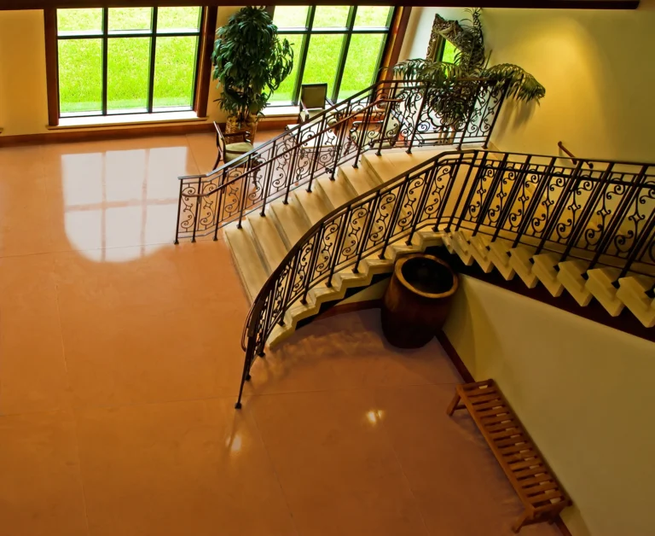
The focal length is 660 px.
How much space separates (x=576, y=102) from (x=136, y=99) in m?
5.96

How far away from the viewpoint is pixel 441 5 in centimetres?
613

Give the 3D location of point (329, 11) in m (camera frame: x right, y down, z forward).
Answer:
(0.03, -3.77, 9.78)

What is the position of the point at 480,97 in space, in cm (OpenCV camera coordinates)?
(200, -222, 866)

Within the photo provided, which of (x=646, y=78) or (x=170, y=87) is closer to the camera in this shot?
(x=646, y=78)

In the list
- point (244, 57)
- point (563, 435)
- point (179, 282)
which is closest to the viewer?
point (563, 435)

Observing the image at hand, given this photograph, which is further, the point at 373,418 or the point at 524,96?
the point at 524,96

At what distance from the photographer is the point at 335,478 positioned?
561 centimetres

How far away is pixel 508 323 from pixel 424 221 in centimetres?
127

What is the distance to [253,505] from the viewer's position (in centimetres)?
529

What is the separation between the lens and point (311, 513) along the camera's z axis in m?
5.34

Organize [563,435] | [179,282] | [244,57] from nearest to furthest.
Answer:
[563,435]
[179,282]
[244,57]

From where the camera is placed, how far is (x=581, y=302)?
5008 millimetres

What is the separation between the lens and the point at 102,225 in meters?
7.60

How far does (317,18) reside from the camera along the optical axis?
32.0 feet

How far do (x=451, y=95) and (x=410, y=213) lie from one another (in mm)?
2028

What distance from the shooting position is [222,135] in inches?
349

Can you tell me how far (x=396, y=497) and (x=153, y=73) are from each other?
670 cm

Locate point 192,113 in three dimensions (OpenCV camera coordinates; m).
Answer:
(-2.01, -2.30, 9.86)

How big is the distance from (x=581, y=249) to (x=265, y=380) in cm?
304

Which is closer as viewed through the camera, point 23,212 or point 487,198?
point 487,198

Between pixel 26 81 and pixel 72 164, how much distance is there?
1212mm

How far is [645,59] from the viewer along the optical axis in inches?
256
